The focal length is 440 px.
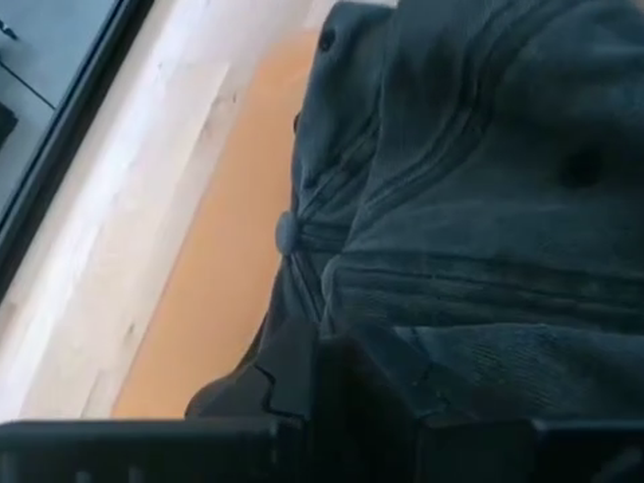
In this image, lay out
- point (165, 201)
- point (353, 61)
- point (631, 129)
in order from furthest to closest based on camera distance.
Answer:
point (165, 201) > point (353, 61) > point (631, 129)

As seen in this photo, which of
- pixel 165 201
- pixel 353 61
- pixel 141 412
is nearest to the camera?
pixel 353 61

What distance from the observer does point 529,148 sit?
115 millimetres

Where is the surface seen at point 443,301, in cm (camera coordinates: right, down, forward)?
(3.0, 1.5, 11.0)

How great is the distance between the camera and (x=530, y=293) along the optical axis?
0.343ft

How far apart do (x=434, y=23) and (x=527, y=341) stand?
0.282 feet

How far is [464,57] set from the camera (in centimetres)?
11.7

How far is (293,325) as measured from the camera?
94 mm

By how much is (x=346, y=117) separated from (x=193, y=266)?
0.131 metres

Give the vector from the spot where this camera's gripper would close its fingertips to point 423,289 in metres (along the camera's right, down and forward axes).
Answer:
(0.025, -0.008, 0.002)

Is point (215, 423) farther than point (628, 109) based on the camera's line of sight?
No

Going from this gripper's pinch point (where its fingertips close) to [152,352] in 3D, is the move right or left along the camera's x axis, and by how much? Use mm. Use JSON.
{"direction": "left", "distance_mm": 92}

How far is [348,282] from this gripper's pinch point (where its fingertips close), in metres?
0.015

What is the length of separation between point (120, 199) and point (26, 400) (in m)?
0.137

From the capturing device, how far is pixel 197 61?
30.9cm

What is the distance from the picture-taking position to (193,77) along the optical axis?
0.304 m

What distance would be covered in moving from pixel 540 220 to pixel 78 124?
12.88 inches

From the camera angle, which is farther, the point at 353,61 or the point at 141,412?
the point at 141,412

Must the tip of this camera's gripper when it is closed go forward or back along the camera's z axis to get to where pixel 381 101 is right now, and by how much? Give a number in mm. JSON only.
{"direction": "forward", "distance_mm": 25}

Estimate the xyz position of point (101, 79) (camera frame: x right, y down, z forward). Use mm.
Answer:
(-175, -128, 329)

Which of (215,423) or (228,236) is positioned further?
(228,236)

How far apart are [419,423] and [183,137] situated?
26.5 centimetres

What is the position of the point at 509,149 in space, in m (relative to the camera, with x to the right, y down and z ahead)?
(0.048, -0.024, 0.117)

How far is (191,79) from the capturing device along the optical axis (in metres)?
0.304

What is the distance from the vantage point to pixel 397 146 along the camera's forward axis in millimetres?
130

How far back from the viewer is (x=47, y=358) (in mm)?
250

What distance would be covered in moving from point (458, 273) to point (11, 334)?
0.290 m
